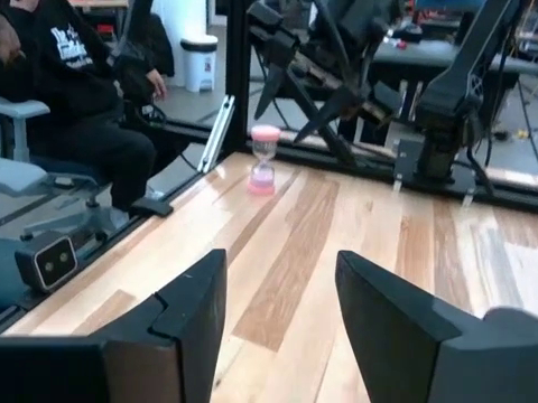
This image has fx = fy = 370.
The pink hourglass closer than 210 millimetres to the fingertips? True or false?
False.
